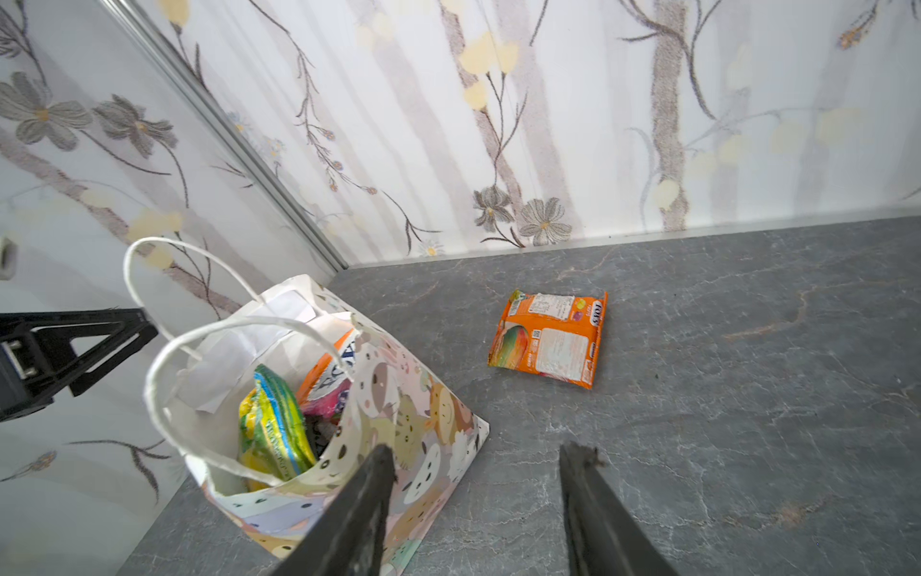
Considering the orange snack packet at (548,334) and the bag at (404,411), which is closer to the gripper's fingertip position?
the bag
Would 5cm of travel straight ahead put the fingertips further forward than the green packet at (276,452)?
no
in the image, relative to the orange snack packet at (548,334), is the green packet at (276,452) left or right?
left
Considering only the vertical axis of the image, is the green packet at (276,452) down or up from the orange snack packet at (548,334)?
down
